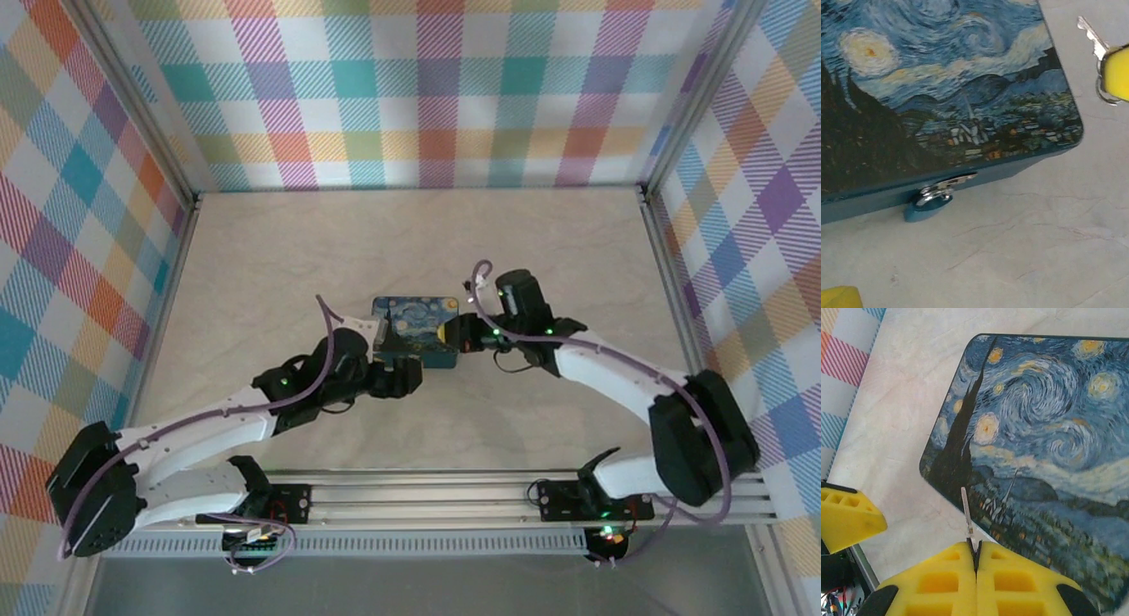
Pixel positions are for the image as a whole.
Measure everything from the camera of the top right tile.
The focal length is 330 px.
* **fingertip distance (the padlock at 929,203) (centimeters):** 11
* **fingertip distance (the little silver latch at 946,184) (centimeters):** 8
